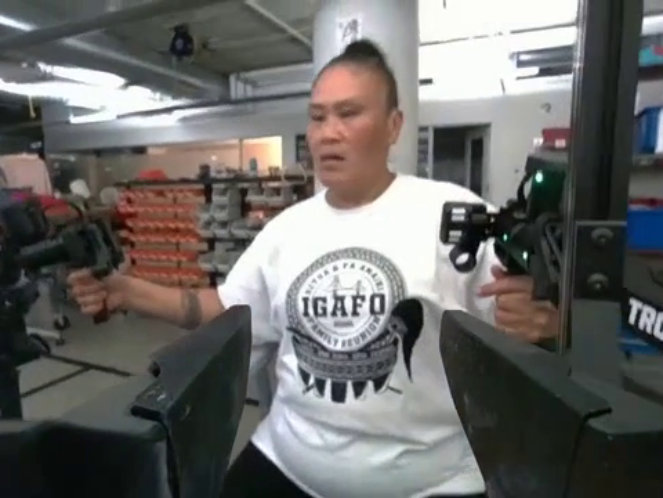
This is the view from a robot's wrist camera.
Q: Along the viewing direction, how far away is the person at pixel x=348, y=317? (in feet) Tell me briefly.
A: Depth: 2.3 feet.
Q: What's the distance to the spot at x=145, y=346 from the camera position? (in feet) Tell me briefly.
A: Approximately 10.3 feet.
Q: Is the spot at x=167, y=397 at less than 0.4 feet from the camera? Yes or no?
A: yes
